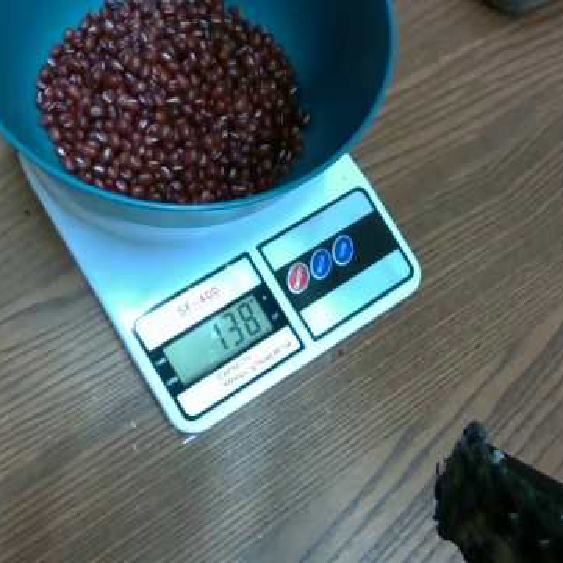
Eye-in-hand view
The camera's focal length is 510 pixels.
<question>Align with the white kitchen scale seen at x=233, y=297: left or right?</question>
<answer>Right</answer>
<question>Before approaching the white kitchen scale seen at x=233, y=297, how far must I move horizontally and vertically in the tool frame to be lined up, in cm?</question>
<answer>Right 1.0 centimetres, down 4.4 centimetres</answer>
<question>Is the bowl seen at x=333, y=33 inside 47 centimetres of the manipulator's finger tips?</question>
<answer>Yes</answer>
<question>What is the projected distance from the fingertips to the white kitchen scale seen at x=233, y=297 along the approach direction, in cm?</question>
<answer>15.0 centimetres</answer>
